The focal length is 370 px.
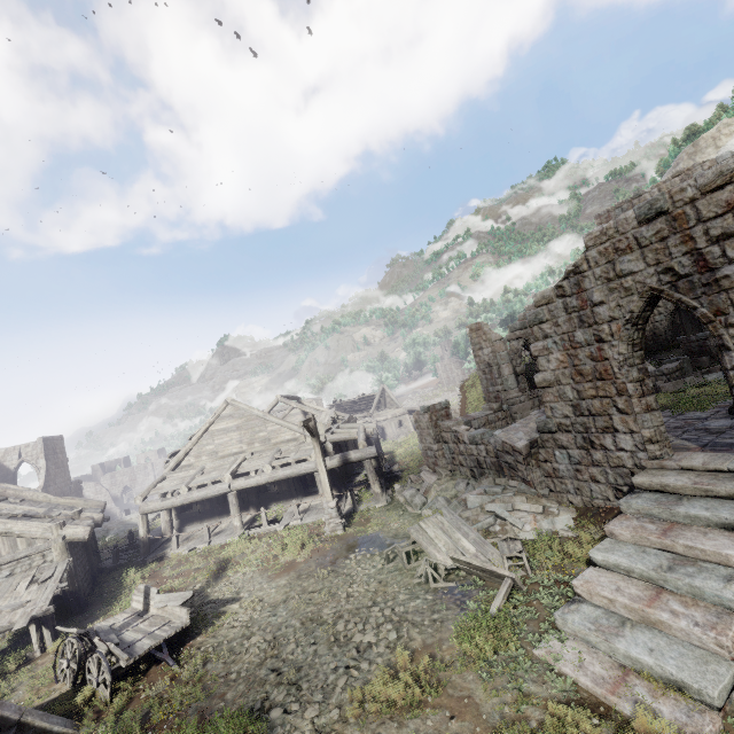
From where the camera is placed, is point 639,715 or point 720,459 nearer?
point 639,715

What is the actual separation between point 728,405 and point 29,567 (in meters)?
25.0

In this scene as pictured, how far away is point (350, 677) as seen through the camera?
23.0 ft

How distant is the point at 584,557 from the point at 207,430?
705 inches

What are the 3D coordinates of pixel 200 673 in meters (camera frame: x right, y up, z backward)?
(-3.68, -6.76, -8.09)

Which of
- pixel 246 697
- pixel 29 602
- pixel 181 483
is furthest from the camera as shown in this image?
pixel 181 483

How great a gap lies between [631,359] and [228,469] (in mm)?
16899

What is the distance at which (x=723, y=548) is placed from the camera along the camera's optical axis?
633 centimetres

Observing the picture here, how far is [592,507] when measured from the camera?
10.6 metres

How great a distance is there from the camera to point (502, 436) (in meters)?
12.4

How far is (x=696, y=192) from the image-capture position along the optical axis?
7.37m

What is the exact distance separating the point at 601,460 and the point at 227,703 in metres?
10.4

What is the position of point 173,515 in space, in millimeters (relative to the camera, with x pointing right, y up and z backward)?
(-10227, -7860, -19422)

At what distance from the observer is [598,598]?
6.85m

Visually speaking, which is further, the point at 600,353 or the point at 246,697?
the point at 600,353

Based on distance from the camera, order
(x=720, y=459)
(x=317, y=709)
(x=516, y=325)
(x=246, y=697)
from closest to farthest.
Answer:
(x=317, y=709) → (x=246, y=697) → (x=720, y=459) → (x=516, y=325)

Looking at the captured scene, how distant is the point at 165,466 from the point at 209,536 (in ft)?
17.2

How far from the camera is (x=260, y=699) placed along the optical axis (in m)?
7.04

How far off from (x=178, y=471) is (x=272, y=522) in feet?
20.6

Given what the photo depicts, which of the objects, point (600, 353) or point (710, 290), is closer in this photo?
point (710, 290)

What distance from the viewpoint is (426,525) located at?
1102cm

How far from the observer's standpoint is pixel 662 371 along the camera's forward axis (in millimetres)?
17094

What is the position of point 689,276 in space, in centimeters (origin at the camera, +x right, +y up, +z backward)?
(679, 189, -771)
